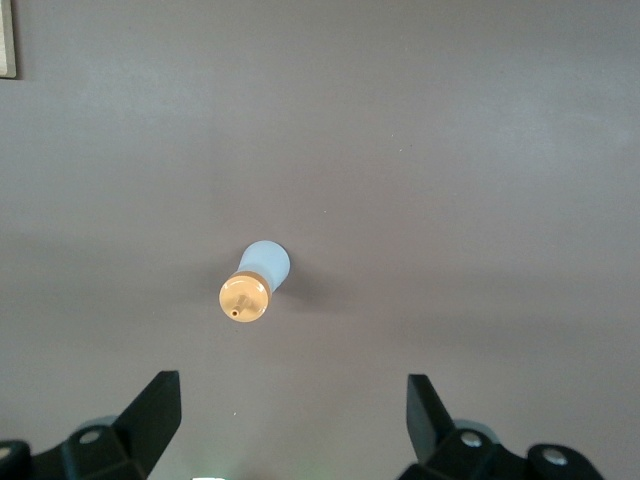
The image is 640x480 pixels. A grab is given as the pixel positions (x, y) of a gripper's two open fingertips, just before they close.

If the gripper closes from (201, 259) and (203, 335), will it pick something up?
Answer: No

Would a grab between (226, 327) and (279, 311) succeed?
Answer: No

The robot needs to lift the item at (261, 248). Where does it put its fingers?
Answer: [[208, 300], [283, 287]]

